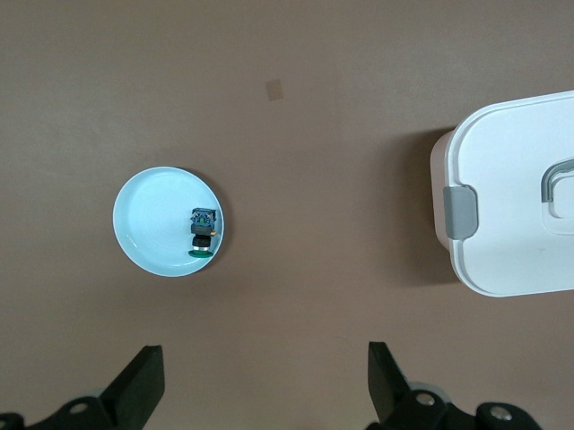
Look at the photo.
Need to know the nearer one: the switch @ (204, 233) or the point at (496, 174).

point at (496, 174)

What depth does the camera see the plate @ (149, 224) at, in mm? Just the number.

591

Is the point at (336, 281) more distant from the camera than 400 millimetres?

yep

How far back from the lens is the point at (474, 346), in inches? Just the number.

23.8

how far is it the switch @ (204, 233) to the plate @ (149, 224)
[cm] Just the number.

11.0

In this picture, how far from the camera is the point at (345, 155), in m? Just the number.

0.554

